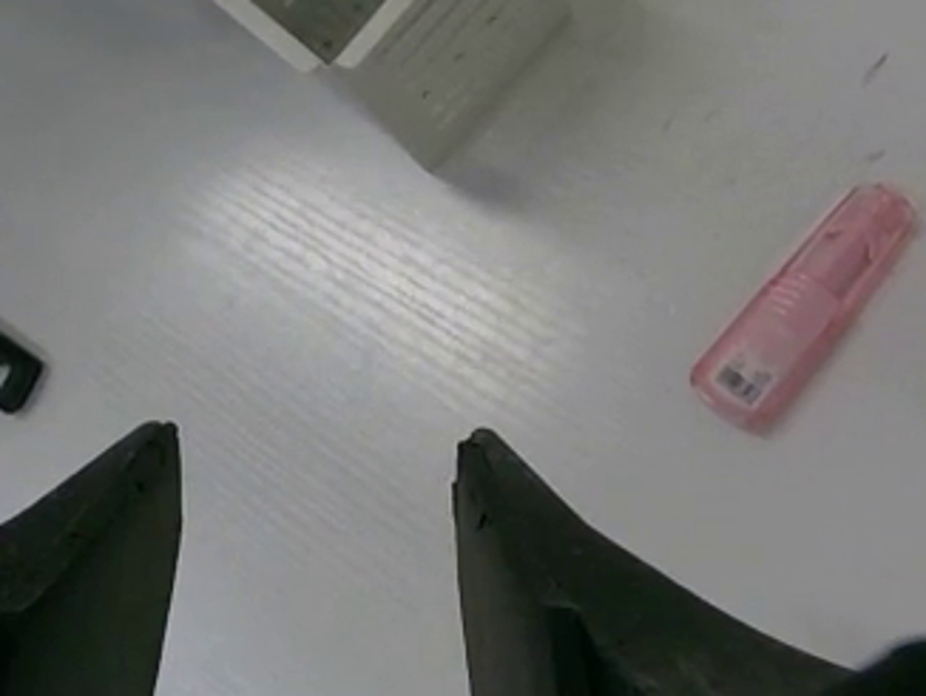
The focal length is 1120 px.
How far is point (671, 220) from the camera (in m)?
0.362
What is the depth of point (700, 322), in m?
0.355
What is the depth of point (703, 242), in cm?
35.8
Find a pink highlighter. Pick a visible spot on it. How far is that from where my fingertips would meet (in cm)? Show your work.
Where the fingertips would meet: at (313, 450), depth ~ 14.9 cm
Pink highlighter: at (759, 365), depth ~ 33.5 cm
Ahead = object depth - fingertip depth = 33.5 - 14.9 = 18.6 cm
Right of the fingertips ~ 12.7 cm
Down from the fingertips ~ -0.2 cm
Total distance = sqrt(ahead**2 + right**2 + down**2) = sqrt(18.6**2 + 12.7**2 + (-0.2)**2) = 22.5 cm
